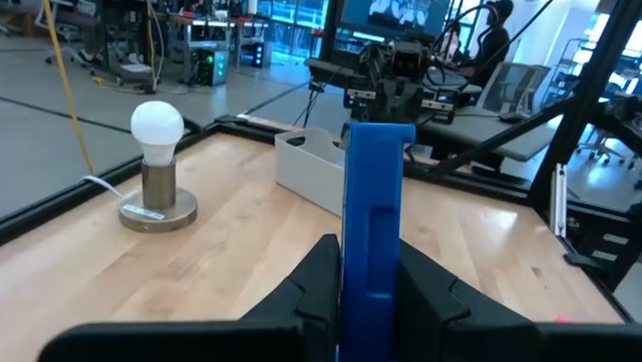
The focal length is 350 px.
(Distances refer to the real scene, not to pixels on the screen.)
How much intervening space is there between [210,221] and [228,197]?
0.247 feet

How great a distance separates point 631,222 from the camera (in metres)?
0.722

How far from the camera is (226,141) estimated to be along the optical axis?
2.540 feet

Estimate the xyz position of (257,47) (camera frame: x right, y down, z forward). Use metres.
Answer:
(-0.909, -1.904, 4.996)

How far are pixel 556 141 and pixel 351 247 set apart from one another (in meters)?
0.773

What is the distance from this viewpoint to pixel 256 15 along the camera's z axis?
4.842m

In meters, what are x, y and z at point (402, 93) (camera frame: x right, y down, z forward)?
(0.124, -0.132, 0.525)

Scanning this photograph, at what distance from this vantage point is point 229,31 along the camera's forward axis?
477.1 centimetres

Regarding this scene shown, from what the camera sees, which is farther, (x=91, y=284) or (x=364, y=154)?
(x=91, y=284)

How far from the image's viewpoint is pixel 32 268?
1.146ft

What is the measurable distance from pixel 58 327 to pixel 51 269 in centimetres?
8.3

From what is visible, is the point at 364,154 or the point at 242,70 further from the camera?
the point at 242,70

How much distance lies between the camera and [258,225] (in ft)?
1.624

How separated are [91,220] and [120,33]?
469.3cm

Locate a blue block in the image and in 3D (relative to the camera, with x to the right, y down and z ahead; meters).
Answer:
(369, 205), at (0.012, 0.006, 0.084)

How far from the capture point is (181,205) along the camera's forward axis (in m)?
0.473

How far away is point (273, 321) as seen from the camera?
36mm

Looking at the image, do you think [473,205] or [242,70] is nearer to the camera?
[473,205]
